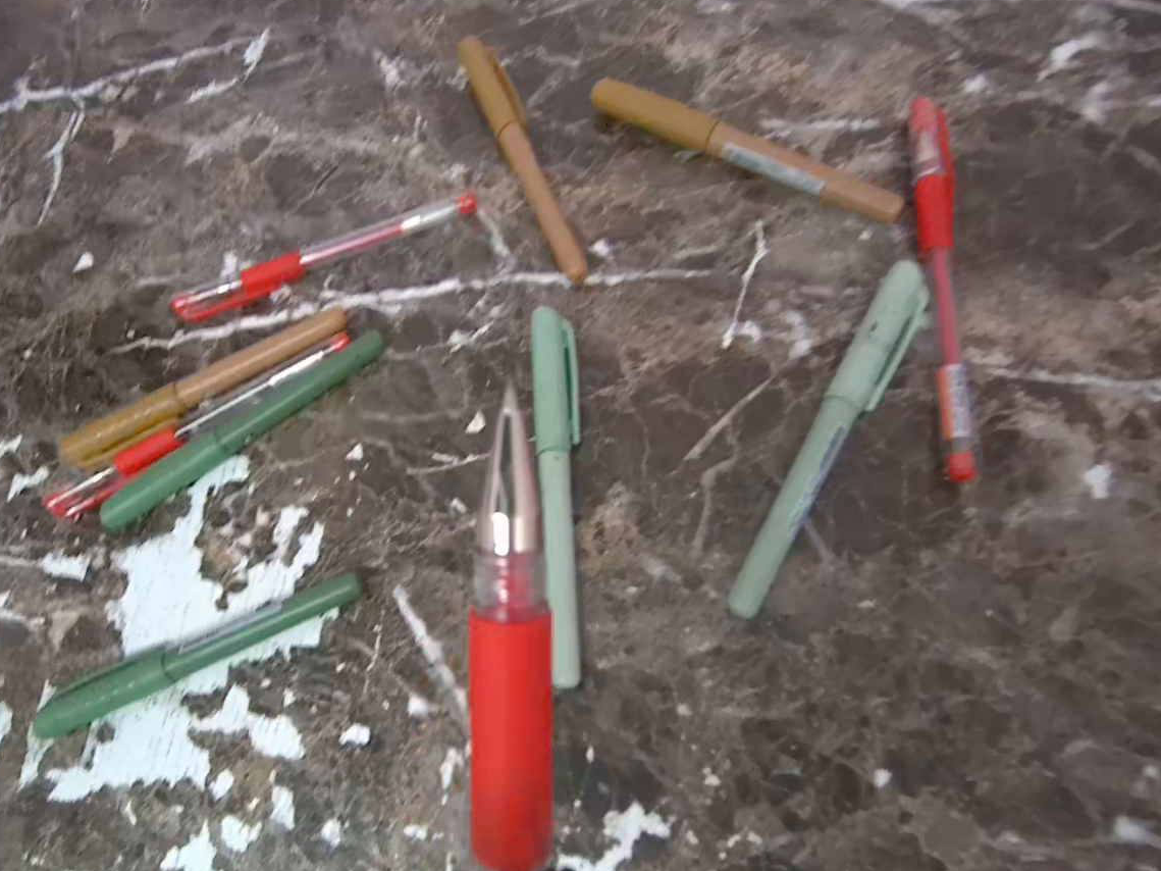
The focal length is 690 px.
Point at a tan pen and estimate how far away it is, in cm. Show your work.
Pixel: (696, 132)
Edges: (592, 88), (899, 215)
Apparent span = sqrt((899 - 592)**2 + (215 - 88)**2) = 332 px
Actual span ~ 13.7 cm
Depth = focal length * actual span / apparent span = 690 * 13.7 / 332 = 28.5 cm
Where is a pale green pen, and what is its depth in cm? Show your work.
Pixel: (553, 341)
Edges: (553, 309), (566, 689)
Apparent span = sqrt((566 - 553)**2 + (689 - 309)**2) = 380 px
Actual span ~ 13.6 cm
Depth = focal length * actual span / apparent span = 690 * 13.6 / 380 = 24.7 cm
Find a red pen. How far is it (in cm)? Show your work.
Pixel: (934, 174)
Edges: (927, 98), (956, 481)
Apparent span = sqrt((956 - 927)**2 + (481 - 98)**2) = 384 px
Actual span ~ 14.8 cm
Depth = focal length * actual span / apparent span = 690 * 14.8 / 384 = 26.6 cm
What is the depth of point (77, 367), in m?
0.332
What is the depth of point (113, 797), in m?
0.263
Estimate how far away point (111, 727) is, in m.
0.272
